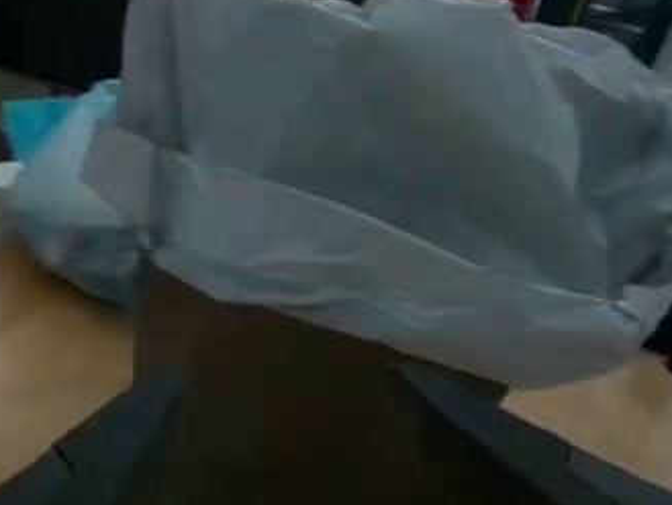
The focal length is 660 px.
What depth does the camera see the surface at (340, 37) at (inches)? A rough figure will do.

8

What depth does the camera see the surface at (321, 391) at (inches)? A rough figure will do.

10

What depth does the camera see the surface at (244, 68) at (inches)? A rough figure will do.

8

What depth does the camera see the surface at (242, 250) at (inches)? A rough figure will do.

9

